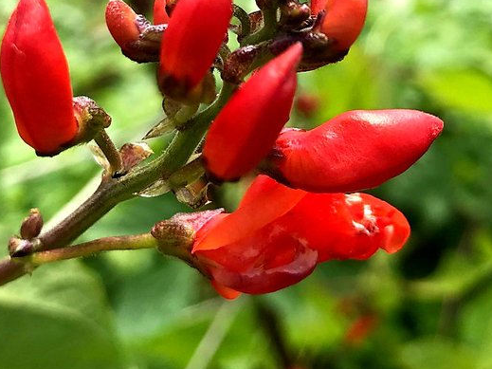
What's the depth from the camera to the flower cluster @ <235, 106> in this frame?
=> 5.7 in
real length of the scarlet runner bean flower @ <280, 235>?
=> 1.0 in
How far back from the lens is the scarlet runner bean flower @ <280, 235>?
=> 5.9 in
